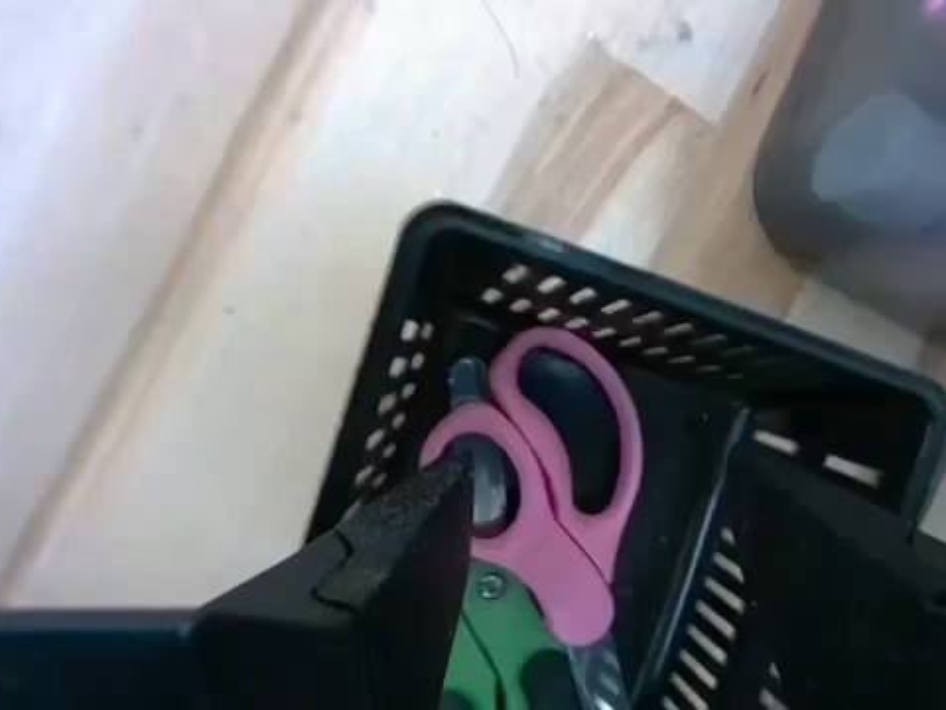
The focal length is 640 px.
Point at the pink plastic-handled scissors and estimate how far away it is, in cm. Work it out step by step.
Position in the image: (558, 543)
Edges: (487, 559), (636, 410)
Size in the image = sqrt((636 - 487)^2 + (559 - 410)^2) = 211 px
Physical size: about 4.8 cm
Distance from the camera = focal length * physical size / size in the image = 640 * 4.8 / 211 = 14.6 cm
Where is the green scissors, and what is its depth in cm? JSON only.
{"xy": [509, 671], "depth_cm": 15.3}
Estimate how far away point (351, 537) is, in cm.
7.3
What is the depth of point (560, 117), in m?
0.156
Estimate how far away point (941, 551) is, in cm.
6.8
